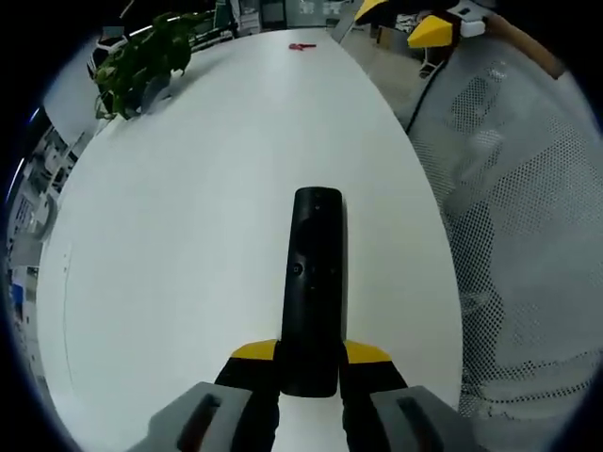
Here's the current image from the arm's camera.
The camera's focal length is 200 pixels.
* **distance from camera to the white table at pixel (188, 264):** 15.1 cm.
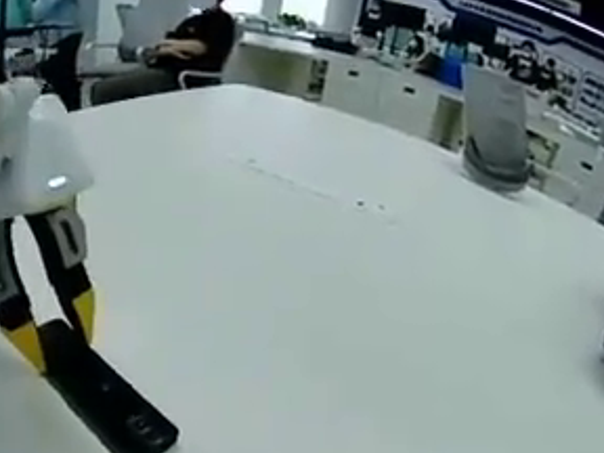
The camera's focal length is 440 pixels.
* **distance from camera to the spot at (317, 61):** 332.6 cm.
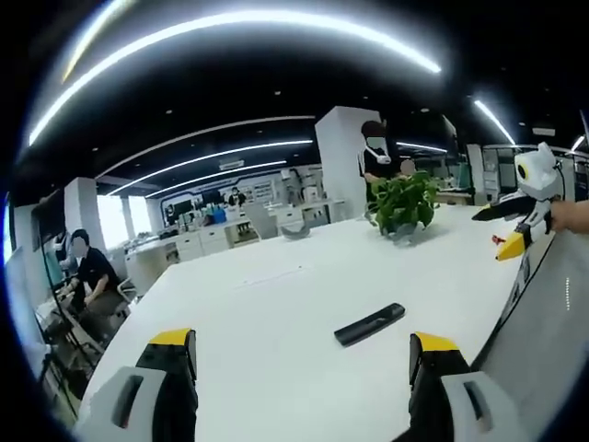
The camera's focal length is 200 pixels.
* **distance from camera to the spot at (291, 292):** 53.2 cm.
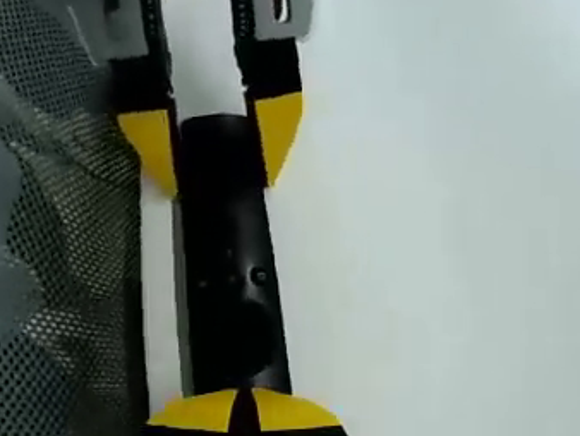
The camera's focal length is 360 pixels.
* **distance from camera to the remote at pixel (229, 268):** 14.3 cm.
